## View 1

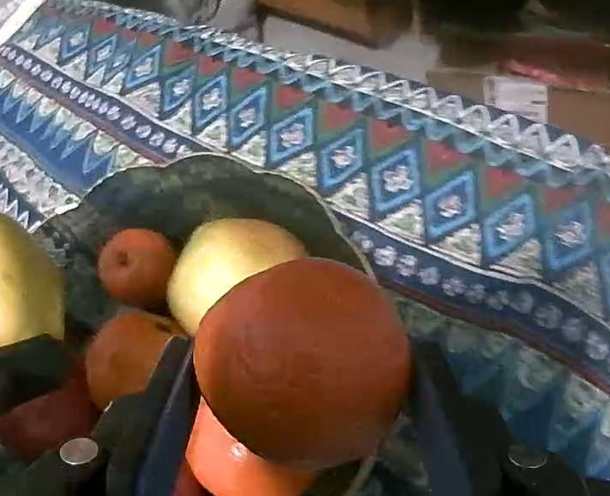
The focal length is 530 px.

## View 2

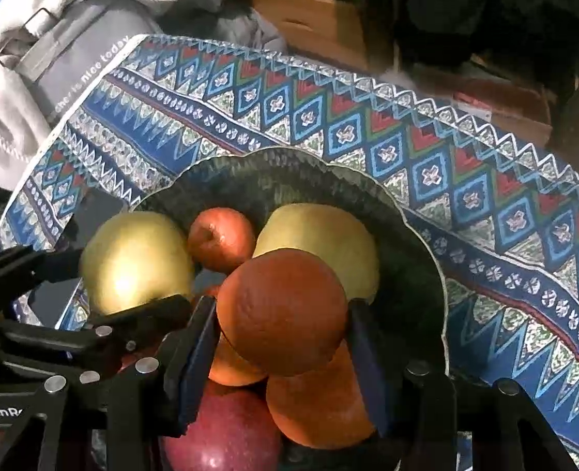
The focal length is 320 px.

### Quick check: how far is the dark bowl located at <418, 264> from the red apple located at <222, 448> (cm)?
13.6

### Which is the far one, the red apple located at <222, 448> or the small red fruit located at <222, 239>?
small red fruit

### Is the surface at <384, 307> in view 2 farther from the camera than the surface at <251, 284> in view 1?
Yes

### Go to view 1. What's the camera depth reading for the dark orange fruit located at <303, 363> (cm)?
9.8

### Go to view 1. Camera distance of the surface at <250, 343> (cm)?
10.2

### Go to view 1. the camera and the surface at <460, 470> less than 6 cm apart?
No

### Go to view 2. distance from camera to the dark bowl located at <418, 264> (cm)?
15.3

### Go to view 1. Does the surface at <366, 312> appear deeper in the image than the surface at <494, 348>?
No

